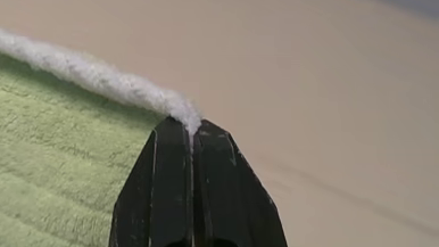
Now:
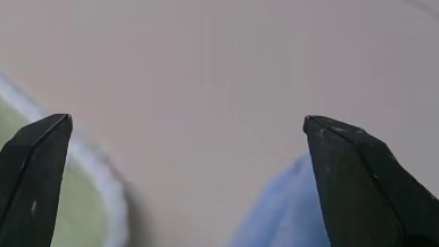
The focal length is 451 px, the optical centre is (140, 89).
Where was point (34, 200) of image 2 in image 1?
on the gripper
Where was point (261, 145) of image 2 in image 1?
out of view
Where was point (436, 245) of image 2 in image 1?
on the gripper
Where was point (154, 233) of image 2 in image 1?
out of view
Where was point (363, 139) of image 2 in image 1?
on the gripper
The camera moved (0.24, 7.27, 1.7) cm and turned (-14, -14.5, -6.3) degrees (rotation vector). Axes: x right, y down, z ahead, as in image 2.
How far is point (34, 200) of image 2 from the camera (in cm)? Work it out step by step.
Same point in image 1: it moves with the camera, so can't triangulate
Depth ≈ 9.2 cm
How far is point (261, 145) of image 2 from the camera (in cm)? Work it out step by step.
Same point in image 1: out of view, so can't triangulate
Depth ≈ 20.8 cm
